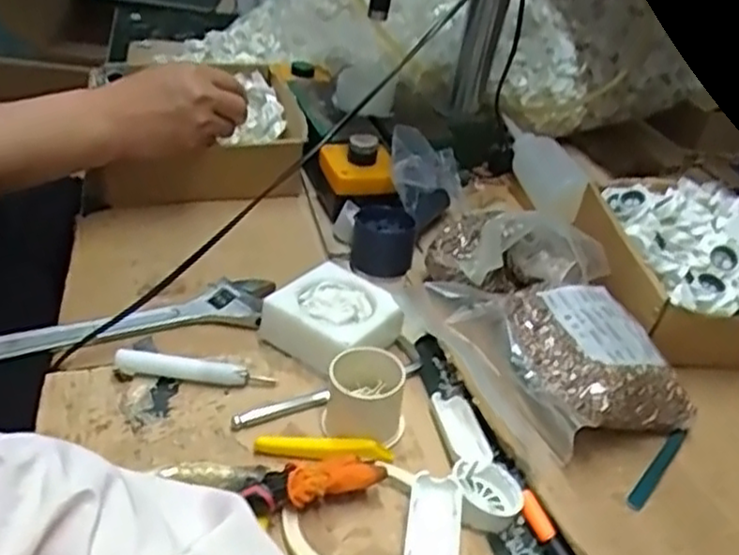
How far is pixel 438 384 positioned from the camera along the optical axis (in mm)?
561

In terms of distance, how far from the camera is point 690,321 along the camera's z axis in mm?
575

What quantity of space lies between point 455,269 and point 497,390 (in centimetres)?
10.9

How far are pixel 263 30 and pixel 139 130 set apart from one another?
1.717ft

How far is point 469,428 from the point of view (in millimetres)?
521

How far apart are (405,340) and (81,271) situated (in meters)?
0.284

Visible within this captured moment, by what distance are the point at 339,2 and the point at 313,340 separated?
0.729 metres

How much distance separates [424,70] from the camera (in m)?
0.916

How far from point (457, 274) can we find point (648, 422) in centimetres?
18.4

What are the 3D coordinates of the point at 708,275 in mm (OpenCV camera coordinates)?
(272, -2, 582)

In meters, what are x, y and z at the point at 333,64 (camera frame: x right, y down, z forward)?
(-0.045, -0.266, 0.902)

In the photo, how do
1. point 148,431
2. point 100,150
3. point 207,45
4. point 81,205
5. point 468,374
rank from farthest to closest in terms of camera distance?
point 207,45, point 81,205, point 100,150, point 468,374, point 148,431

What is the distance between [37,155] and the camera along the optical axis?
599mm

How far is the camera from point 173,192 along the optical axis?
0.736 meters

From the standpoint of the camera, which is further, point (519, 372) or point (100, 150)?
point (100, 150)

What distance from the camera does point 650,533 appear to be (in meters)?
0.458

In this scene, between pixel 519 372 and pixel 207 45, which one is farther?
pixel 207 45

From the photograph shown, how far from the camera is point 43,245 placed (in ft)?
2.525

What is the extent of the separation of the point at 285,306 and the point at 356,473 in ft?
0.509

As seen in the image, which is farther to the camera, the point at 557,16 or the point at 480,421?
the point at 557,16

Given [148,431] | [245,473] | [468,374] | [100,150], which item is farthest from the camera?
[100,150]

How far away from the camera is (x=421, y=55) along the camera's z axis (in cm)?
89.9

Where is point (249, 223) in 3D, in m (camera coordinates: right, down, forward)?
(-0.115, -0.052, 0.696)
